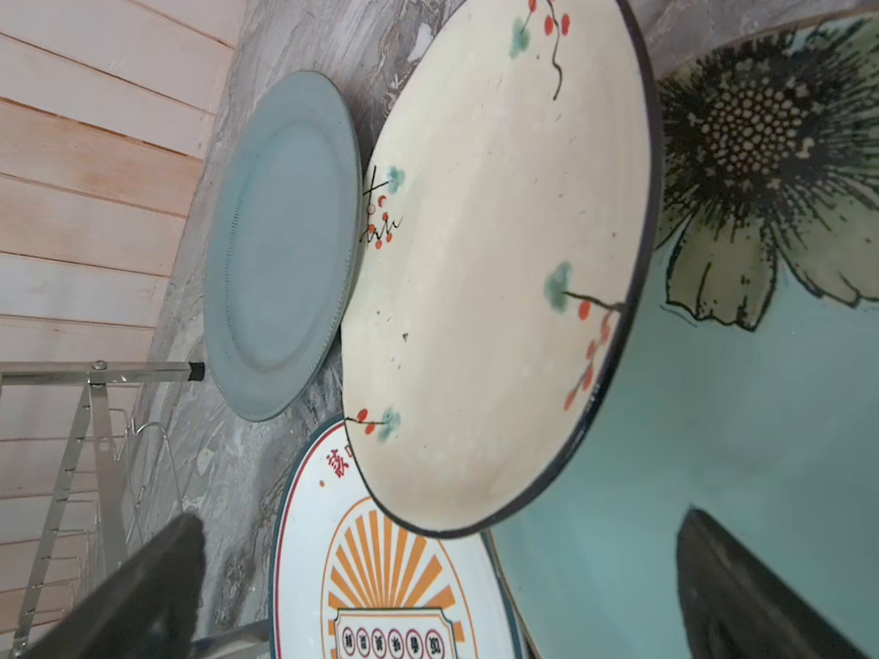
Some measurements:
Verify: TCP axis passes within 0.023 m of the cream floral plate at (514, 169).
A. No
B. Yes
A

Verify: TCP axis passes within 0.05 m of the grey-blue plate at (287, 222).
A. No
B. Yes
A

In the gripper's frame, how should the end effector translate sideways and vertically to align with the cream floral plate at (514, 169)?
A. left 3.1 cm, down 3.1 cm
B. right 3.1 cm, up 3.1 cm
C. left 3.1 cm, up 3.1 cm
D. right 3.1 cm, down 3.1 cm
B

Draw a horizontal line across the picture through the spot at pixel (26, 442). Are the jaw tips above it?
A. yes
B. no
B

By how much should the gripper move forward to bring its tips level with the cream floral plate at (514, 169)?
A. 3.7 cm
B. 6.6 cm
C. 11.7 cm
C

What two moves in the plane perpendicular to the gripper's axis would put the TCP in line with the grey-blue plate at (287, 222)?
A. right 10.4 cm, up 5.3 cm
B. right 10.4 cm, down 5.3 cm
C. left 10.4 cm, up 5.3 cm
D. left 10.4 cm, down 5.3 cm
D

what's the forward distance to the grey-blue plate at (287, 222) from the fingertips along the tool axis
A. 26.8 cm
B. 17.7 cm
A

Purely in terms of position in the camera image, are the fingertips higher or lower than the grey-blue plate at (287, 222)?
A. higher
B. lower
B

